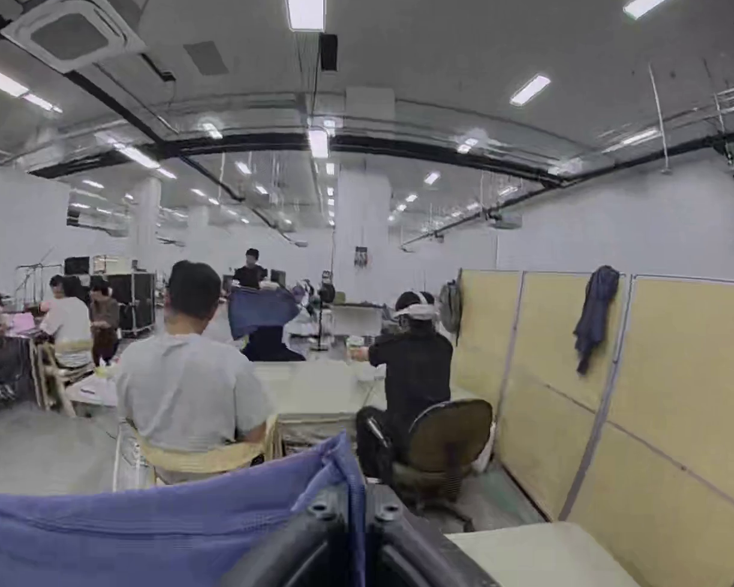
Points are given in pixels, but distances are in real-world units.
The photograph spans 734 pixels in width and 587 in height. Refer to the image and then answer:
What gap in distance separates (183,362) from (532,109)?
760.9 centimetres

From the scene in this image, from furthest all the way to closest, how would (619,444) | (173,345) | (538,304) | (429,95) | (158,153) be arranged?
(429,95) → (158,153) → (538,304) → (619,444) → (173,345)

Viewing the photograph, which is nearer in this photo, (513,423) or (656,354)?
(656,354)

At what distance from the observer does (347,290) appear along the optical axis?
6357 millimetres

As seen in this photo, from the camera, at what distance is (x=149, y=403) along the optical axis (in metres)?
0.903

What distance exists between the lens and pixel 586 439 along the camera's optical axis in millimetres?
1317

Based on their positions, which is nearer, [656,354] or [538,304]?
[656,354]

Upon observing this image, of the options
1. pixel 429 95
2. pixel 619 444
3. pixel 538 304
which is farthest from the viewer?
pixel 429 95

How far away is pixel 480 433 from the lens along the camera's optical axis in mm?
1314

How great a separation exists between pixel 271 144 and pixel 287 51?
1.707 m

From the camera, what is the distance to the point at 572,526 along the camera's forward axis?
2.802ft

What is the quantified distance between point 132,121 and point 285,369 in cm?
459.9

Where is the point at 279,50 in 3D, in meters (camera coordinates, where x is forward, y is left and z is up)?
(4.707, 1.427, 4.130)

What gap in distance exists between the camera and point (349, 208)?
6360 mm

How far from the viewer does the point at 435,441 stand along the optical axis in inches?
50.17

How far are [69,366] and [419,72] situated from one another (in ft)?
22.284

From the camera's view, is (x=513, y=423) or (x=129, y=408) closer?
(x=129, y=408)

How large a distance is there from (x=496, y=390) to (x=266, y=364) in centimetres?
184.5

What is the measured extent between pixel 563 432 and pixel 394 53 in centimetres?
602.0

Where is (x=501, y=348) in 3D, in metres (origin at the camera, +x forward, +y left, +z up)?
(2.355, -0.993, -0.383)

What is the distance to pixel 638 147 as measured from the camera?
4813mm

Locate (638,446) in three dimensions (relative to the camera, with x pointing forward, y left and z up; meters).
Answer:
(0.990, -1.115, -0.574)

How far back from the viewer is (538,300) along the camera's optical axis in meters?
1.982
